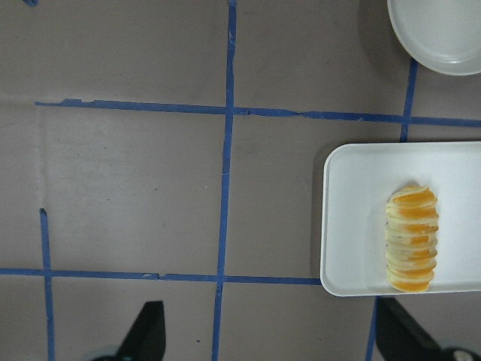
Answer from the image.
Query: gripper to the white tray at pixel (363, 173): go left or go right?
Result: right
Query: Distance from the jaw tips to the plate at pixel (438, 31) along the approach axis? No need to be exact.
Result: 31 cm
Query: How far in the gripper's pointing direction does the white tray at pixel (363, 173) lie beyond the fingertips? No need to be exact.
Result: 33 cm
Query: Wrist camera view: which way, up or down, to aim the gripper at the white tray at pixel (363, 173)?
Result: up
Query: Is the plate at pixel (438, 31) on the gripper's right or left side?
Result: right
